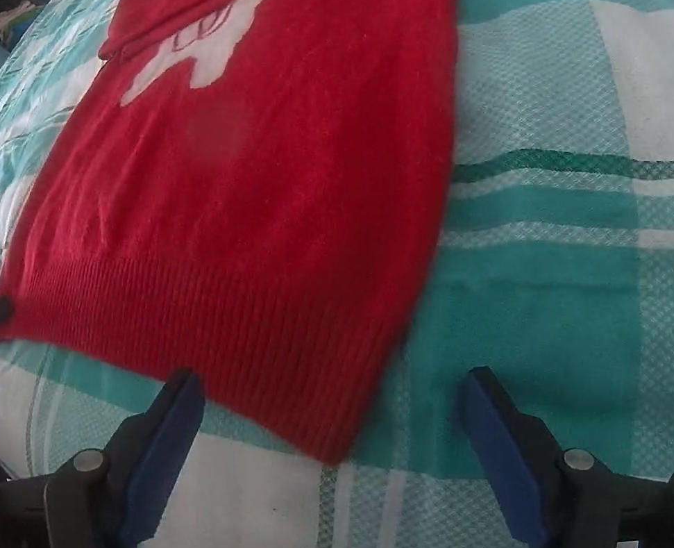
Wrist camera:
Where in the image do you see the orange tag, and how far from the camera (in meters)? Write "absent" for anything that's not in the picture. absent
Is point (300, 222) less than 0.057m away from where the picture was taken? Nope
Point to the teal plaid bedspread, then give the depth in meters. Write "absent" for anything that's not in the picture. (635, 146), 0.100m
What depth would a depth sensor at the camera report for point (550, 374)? I'd say 0.097m.
